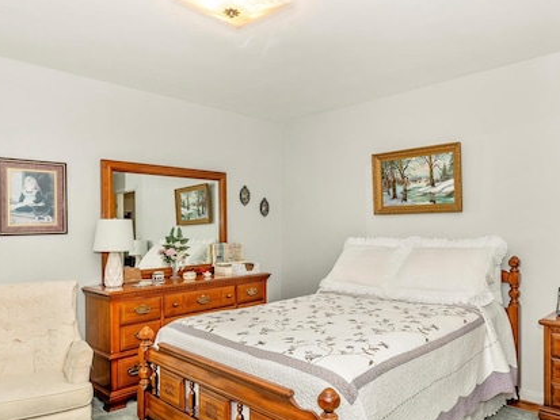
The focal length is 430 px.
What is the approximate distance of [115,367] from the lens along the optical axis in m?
3.25

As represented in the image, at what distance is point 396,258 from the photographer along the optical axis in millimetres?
3477

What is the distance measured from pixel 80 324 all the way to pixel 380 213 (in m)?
2.81

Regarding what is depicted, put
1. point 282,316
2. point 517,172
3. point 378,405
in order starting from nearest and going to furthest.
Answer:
point 378,405
point 282,316
point 517,172

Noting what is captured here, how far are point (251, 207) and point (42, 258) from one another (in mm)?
2129

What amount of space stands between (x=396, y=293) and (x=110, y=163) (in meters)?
2.62

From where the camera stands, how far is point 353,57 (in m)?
3.22

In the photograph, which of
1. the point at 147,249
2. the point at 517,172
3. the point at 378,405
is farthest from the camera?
the point at 147,249

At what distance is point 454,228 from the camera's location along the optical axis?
11.8 ft

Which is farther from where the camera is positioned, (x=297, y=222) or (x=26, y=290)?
(x=297, y=222)

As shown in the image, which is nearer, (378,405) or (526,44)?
(378,405)

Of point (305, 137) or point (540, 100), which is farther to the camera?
point (305, 137)

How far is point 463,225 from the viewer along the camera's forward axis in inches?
140

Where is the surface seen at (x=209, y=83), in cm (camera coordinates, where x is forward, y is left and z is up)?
(385, 59, 108)

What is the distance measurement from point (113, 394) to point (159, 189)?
184cm

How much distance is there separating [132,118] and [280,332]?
2596mm

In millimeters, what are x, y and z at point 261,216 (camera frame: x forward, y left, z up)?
(4984, 203, -84)

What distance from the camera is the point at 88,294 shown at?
3.52m

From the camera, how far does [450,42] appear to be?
115 inches

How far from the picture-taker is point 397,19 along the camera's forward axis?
263 centimetres

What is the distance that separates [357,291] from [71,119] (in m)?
2.70

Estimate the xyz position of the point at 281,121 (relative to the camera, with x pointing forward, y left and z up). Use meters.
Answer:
(5.14, -0.03, 1.02)

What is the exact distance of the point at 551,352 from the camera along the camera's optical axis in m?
2.63
